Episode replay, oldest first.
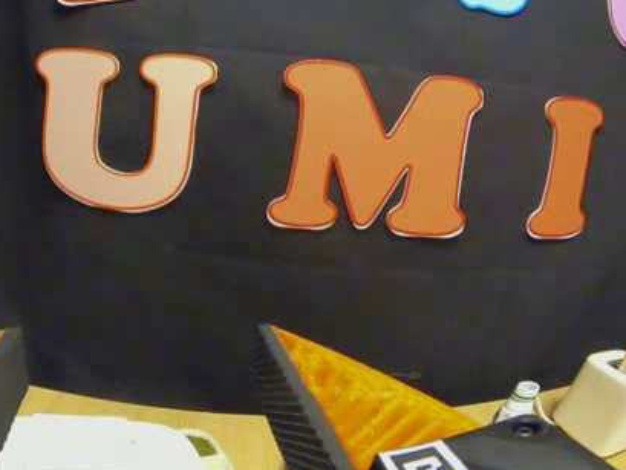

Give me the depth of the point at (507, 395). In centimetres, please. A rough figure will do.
105 cm.

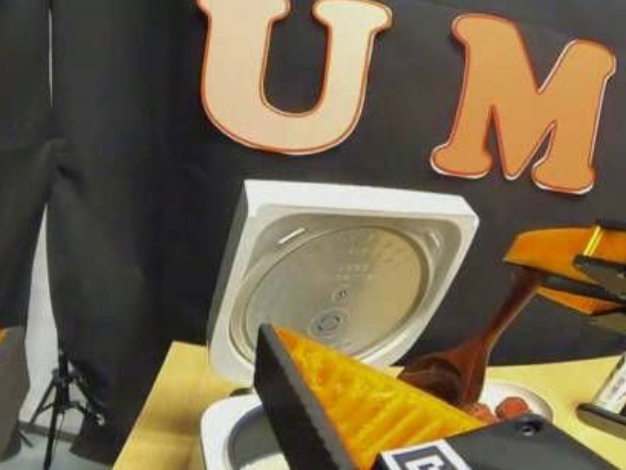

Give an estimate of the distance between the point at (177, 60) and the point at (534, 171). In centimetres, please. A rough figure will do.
72 cm.

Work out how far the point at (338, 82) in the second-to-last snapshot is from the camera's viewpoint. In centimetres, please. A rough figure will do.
79 cm.

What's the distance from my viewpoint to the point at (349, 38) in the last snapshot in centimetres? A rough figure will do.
78 cm.

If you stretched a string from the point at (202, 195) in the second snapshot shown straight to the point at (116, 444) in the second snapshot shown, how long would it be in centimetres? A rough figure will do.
85 cm.

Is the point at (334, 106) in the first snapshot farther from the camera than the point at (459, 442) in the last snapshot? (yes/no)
Yes.

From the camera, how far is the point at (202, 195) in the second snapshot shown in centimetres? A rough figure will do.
89 cm.

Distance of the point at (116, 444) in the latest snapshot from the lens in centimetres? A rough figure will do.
117 cm.

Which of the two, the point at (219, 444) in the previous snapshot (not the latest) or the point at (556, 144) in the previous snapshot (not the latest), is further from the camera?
The point at (556, 144) in the previous snapshot (not the latest).

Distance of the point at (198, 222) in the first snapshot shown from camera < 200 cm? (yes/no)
Yes.

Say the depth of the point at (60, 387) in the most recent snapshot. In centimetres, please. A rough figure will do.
106 cm.

